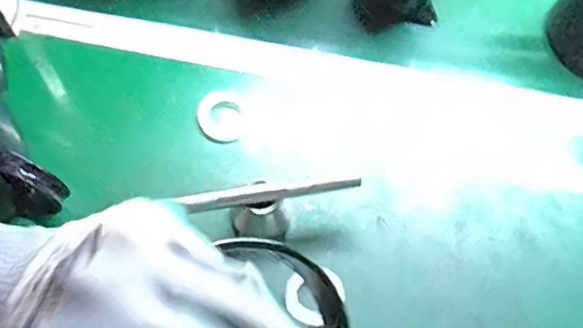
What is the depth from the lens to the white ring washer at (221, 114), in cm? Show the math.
Opposite edges: (221, 91), (221, 144)
Real size across the view: about 6.1 cm
Size in pixels = 144 - 91 = 53 px
Focal length: about 560 px
Depth = focal length * real size / size in pixels = 560 * 6.1 / 53 = 64.5 cm
